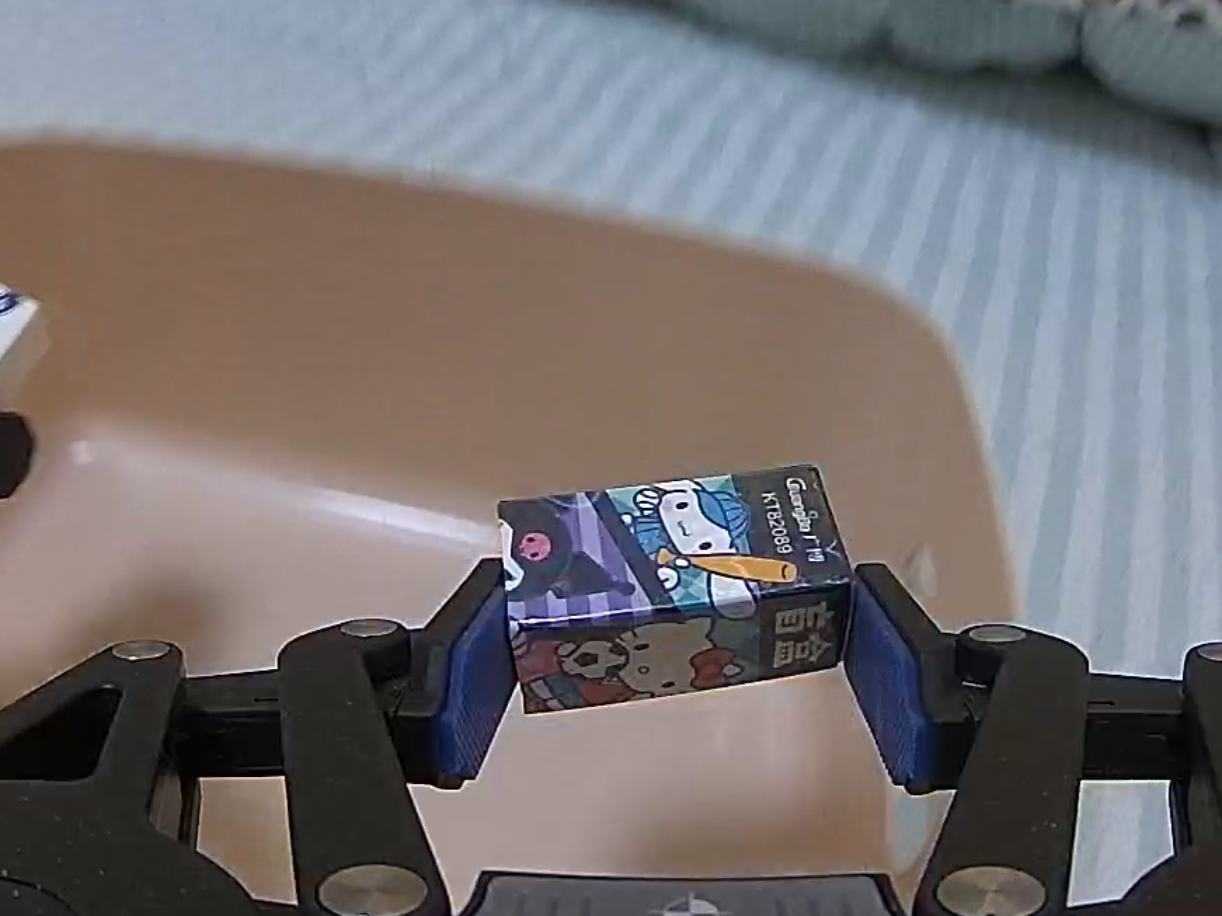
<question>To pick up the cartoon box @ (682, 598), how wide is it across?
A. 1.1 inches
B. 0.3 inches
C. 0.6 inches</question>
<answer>A</answer>
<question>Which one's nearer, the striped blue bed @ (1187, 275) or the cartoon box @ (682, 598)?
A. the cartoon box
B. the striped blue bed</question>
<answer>A</answer>
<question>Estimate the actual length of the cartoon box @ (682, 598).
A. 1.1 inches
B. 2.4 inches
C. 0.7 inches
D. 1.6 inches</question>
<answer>D</answer>
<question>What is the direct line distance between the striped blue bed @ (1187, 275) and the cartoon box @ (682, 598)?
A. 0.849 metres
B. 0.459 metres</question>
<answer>B</answer>
